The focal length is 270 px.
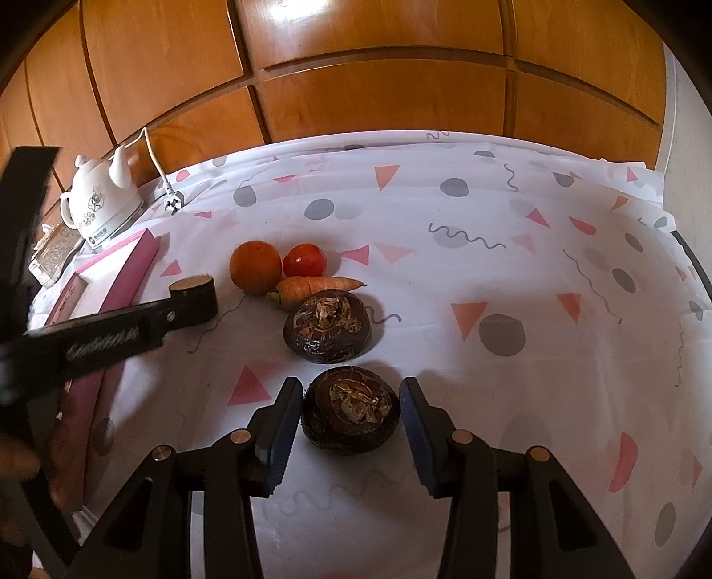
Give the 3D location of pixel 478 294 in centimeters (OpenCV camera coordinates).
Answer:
(8.4, -1.1, 16.5)

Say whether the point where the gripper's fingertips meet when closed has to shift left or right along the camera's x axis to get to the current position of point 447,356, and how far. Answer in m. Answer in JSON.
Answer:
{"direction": "right", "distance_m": 0.051}

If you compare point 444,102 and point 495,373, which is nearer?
point 495,373

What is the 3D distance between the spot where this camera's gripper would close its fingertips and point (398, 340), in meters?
0.04

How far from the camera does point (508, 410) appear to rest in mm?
114

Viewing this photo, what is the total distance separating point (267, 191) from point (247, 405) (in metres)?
0.23

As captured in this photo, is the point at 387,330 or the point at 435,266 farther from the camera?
the point at 435,266

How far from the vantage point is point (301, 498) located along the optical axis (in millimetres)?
101

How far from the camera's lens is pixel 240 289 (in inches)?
7.76

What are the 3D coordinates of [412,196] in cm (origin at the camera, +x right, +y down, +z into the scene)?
(6.1, -11.1, 24.5)

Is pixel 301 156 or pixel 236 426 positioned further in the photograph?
pixel 301 156

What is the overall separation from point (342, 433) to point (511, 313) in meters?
0.12

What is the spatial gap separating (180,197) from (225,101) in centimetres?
17.8

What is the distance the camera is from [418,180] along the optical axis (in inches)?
9.66

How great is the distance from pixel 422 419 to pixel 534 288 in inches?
5.53

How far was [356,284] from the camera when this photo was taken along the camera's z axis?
0.18 m

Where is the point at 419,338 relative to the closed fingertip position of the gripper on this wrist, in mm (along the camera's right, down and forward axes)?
(38, -21, 21)

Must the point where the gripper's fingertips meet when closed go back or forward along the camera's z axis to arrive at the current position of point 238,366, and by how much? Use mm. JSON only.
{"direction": "forward", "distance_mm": 23}

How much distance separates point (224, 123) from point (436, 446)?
505 mm

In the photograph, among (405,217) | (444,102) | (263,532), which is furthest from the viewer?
(444,102)

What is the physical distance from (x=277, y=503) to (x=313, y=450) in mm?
32

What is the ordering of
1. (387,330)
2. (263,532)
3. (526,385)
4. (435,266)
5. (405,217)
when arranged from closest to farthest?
(263,532) → (526,385) → (387,330) → (435,266) → (405,217)

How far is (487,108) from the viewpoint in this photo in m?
0.28

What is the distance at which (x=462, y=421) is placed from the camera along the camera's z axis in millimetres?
116

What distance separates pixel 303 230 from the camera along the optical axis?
23.7cm

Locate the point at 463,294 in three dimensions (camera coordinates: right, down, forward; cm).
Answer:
(7.4, -1.1, 16.6)

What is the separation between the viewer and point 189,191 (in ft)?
1.24
